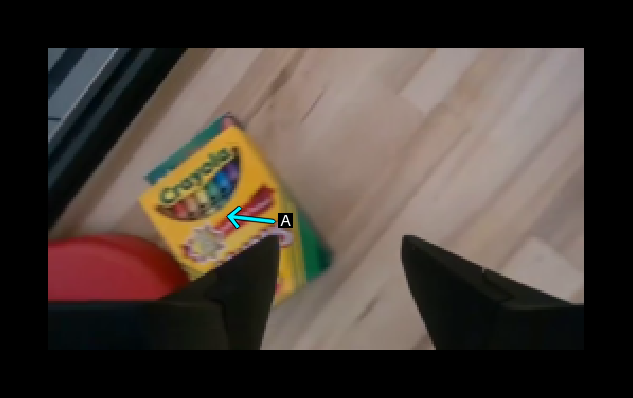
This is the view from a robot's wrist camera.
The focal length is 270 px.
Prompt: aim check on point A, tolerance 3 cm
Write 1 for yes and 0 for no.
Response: 0

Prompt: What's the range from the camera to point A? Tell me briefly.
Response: Looks like 15.1 cm.

